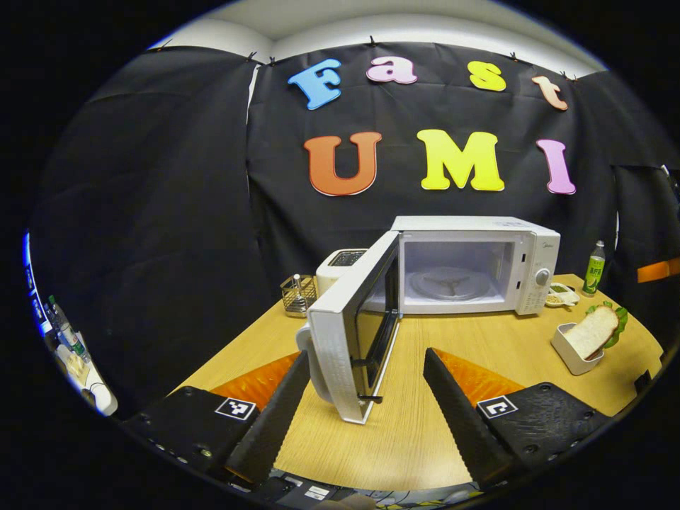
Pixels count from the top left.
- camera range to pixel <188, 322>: 26.0 in
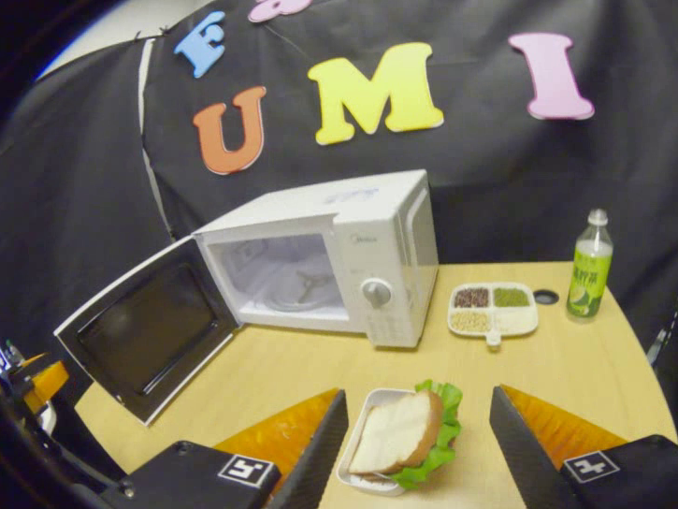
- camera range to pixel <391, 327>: 17.1 in
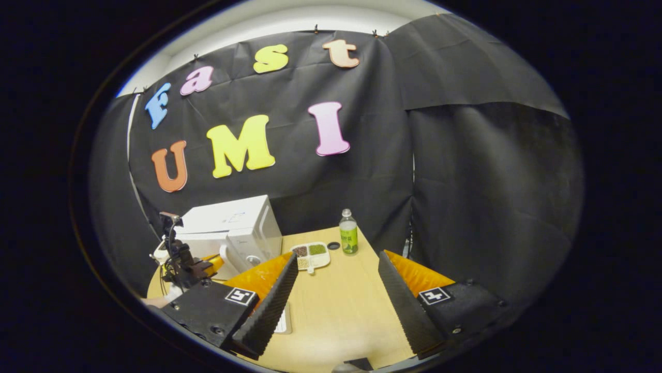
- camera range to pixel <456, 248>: 23.3 in
